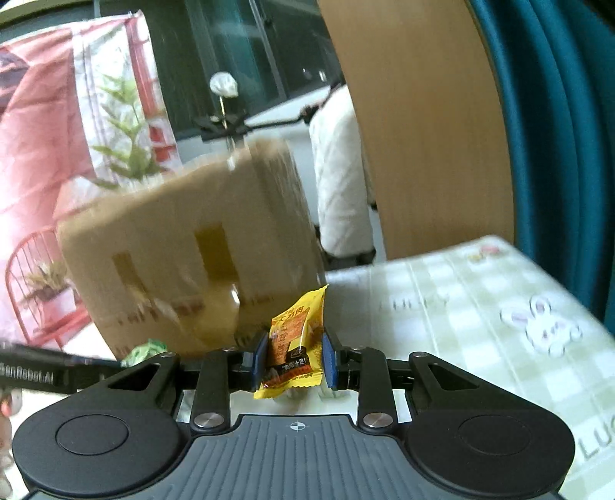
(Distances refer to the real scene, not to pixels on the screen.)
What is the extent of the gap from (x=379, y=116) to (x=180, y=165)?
3.097 feet

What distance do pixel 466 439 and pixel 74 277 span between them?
16.07 inches

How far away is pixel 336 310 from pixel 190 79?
193.8cm

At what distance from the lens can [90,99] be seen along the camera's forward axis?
2.543 feet

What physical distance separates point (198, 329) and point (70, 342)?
50.6 centimetres

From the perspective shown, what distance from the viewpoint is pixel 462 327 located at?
266mm

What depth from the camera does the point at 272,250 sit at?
241mm

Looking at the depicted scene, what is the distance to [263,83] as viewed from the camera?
1475mm

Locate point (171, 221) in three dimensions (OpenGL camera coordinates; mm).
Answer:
(-114, 44, -238)

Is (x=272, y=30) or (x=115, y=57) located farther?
(x=272, y=30)

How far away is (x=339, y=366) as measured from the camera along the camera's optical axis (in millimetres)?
98

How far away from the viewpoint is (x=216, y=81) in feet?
4.875

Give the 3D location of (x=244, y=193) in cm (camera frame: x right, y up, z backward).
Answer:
(-4.4, 6.2, -22.2)

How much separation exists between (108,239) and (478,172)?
1.952ft

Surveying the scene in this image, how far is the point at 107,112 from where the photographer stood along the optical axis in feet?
2.784

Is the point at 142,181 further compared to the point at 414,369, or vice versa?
the point at 142,181

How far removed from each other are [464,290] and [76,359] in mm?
435

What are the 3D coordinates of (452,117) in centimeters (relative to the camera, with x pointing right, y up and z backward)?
(28.8, 28.6, -42.4)

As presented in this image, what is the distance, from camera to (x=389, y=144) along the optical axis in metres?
0.539

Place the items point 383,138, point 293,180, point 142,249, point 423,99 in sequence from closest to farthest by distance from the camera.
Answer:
point 142,249 < point 293,180 < point 423,99 < point 383,138

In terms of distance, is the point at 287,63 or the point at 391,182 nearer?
the point at 391,182

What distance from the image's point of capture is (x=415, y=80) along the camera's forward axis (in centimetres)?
42.7

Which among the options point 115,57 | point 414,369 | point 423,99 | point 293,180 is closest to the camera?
point 414,369
